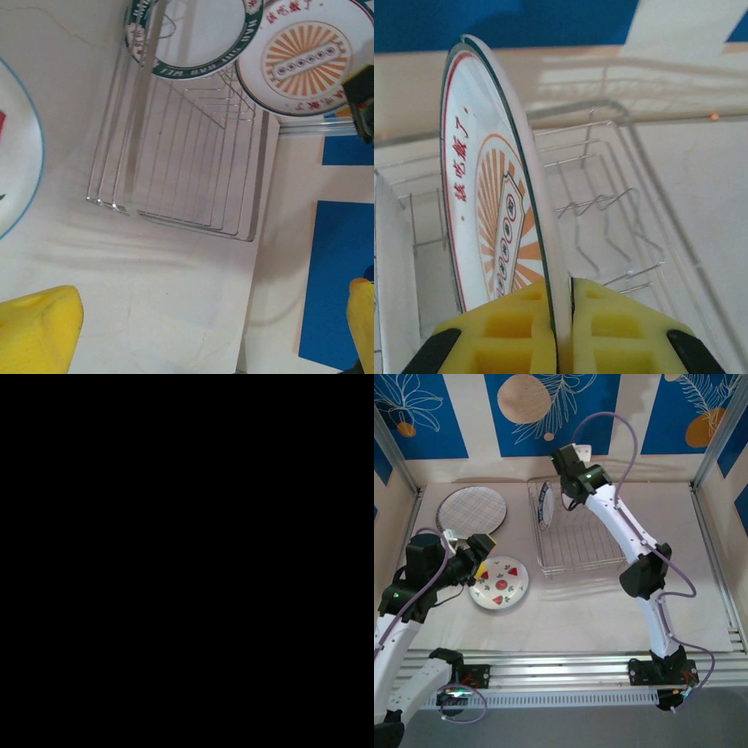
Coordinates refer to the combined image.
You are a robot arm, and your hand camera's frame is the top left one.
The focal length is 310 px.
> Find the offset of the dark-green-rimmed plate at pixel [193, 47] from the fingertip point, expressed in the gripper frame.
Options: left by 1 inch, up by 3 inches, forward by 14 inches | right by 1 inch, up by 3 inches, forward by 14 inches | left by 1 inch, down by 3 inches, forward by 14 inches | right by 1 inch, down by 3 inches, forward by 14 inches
left by 1 inch, up by 3 inches, forward by 14 inches
